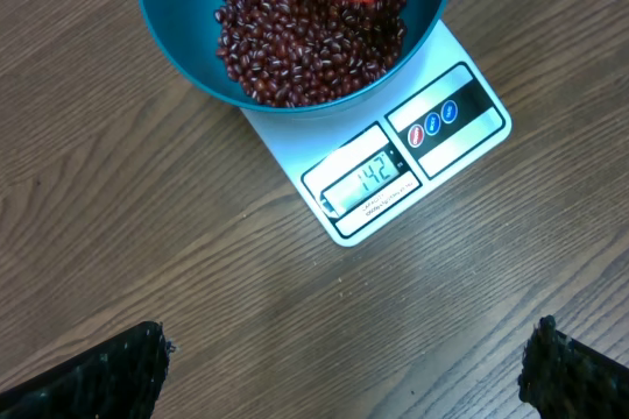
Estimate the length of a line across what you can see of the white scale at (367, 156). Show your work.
True span ≈ 15.2 cm
Edge pixels: (293, 182), (470, 59)
Apparent span = √((470 - 293)² + (182 - 59)²) = 216 px
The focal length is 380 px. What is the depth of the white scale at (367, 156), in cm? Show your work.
Depth = focal length × true span / apparent span = 380 × 15.2 / 216 = 26.7 cm
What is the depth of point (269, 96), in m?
0.234
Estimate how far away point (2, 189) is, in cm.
30.5
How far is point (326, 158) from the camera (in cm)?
26.7
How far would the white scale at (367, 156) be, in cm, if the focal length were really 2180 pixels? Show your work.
Depth = focal length × true span / apparent span = 2180 × 15.2 / 216 = 153.4 cm
